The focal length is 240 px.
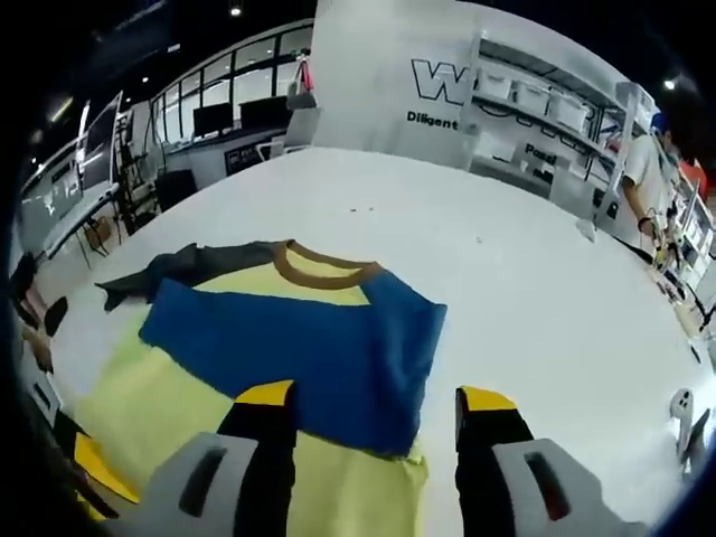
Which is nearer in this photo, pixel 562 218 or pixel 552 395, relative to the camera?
pixel 552 395

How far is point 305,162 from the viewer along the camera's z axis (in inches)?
27.69

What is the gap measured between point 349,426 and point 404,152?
1.217 metres

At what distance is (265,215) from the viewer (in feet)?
1.274

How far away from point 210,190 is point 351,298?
0.558 meters

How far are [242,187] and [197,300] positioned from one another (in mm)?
414

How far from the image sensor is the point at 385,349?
197mm

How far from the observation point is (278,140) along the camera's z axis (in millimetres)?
1890

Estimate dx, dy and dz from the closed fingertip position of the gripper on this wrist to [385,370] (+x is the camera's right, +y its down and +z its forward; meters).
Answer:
(0.000, 0.018, 0.052)

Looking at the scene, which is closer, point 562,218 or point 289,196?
point 289,196

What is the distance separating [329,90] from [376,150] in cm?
93.1

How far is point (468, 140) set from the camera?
93.4 cm

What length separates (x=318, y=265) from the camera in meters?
0.285

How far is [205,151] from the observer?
1.510m

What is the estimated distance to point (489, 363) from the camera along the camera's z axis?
199 millimetres

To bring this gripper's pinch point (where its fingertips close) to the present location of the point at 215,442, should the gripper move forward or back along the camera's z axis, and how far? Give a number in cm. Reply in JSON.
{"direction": "back", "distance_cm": 8.2}

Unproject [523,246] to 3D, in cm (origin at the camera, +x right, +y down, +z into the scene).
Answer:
(29.5, -6.4, 38.7)

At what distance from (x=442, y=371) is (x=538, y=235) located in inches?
17.91

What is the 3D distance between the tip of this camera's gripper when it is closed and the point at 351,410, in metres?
0.057

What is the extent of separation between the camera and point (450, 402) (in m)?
0.169

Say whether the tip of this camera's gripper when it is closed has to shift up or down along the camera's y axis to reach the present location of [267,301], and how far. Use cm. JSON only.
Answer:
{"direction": "up", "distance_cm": 3.2}

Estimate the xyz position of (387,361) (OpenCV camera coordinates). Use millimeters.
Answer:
(14, 68, 186)

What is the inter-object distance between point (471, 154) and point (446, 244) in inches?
34.67

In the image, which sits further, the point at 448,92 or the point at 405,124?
the point at 448,92

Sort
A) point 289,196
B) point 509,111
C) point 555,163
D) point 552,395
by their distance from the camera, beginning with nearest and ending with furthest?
point 552,395, point 289,196, point 509,111, point 555,163

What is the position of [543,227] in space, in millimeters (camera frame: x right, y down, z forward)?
(454, -137, 492)

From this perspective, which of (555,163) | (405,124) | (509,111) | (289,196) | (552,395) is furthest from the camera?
(555,163)
